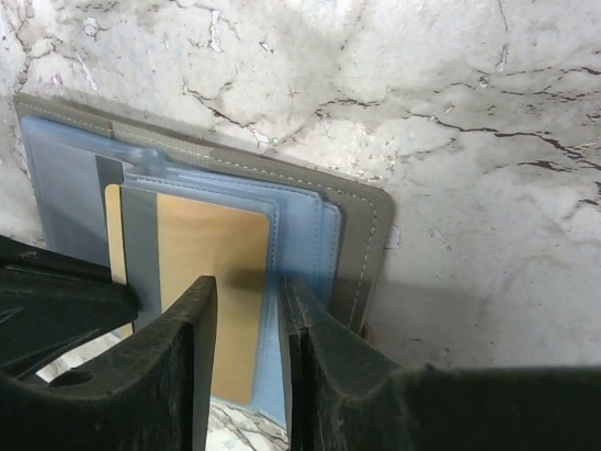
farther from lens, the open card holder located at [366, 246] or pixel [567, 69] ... open card holder located at [366, 246]
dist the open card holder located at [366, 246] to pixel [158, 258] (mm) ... 71
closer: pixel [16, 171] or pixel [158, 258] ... pixel [158, 258]
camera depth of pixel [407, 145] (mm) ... 124
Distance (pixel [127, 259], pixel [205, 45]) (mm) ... 77
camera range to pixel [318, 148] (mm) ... 137
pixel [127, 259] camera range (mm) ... 164
